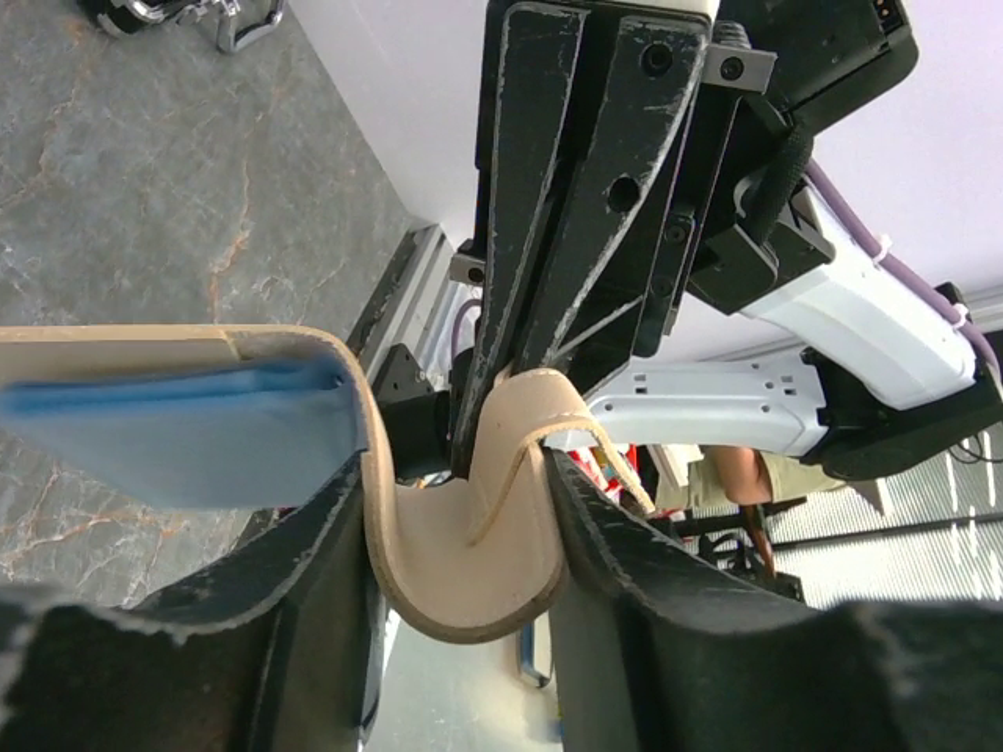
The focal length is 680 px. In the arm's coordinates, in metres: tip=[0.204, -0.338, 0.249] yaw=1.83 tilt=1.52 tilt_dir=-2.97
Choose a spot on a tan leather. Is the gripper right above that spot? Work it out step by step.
Tan leather: at (463, 536)
Spot straight below the gripper: (462, 462)
Offset right in the picture ≈ -0.006 m
Offset up in the picture ≈ -0.019 m
Picture right, in the arm's axes = (cos(yaw), sin(yaw)) = (cos(1.83), sin(1.83)) = (-0.256, 0.967)
Picture up, in the arm's axes = (-sin(yaw), cos(yaw)) = (-0.967, -0.256)
Move = offset right × picture right + offset up × picture up = -0.006 × (-0.256, 0.967) + (-0.019) × (-0.967, -0.256) = (0.020, -0.001) m
Goal = tip + move = (0.204, -0.338) + (0.020, -0.001) = (0.224, -0.339) m
Distance to move = √(0.020² + (-0.001)²) = 0.02002 m
Lined up (within 0.02 m)? 0.02002 ≥ 0.02, so no
